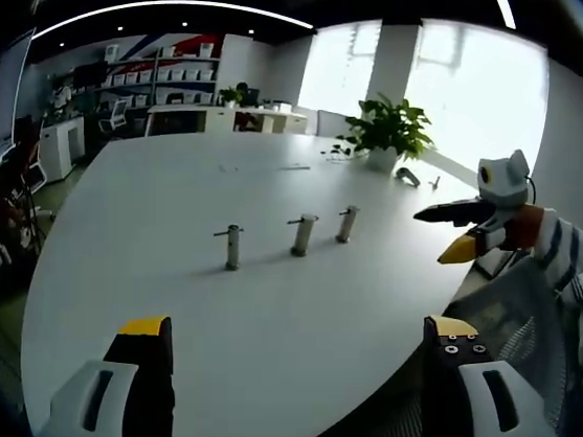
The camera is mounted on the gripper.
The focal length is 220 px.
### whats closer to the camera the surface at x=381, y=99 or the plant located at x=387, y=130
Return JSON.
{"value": "plant located at x=387, y=130"}

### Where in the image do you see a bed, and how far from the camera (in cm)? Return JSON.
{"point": null, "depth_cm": null}

